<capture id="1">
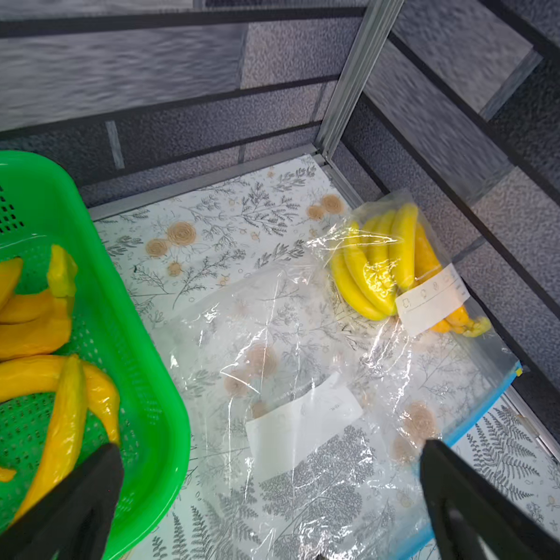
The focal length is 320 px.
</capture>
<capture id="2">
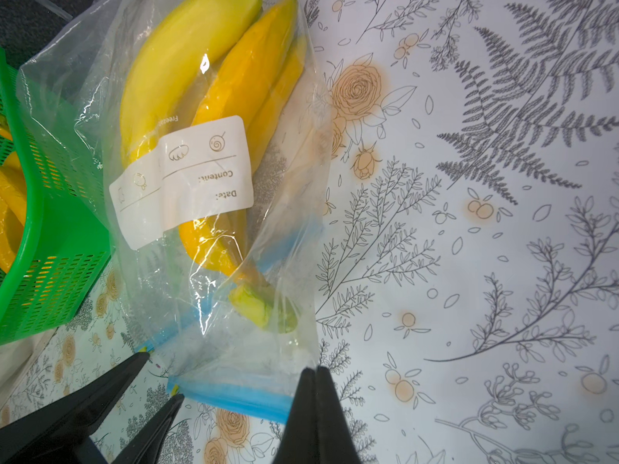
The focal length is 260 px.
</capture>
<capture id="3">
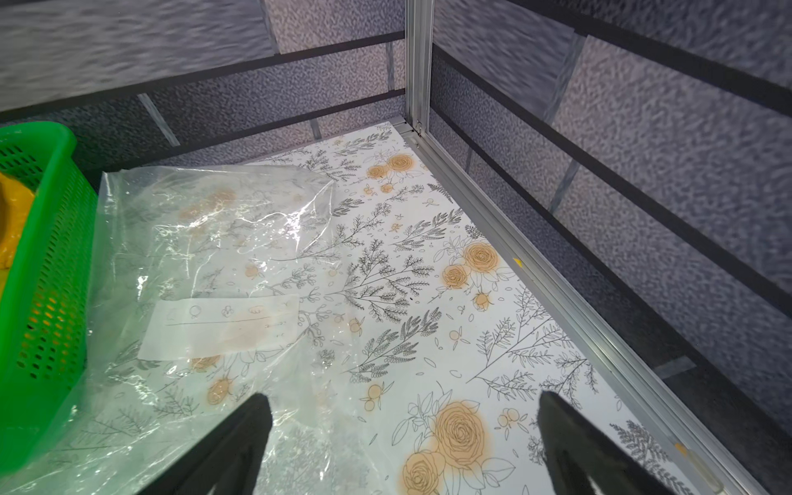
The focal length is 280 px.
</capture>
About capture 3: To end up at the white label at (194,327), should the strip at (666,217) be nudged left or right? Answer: Left.
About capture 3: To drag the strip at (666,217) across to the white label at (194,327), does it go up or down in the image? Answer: Down.
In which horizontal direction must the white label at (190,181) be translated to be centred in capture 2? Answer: Right.
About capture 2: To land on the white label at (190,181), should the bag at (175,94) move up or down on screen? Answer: Down.
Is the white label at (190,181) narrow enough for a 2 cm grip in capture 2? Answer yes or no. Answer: No.
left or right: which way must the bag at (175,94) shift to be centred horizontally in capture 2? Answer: Right.
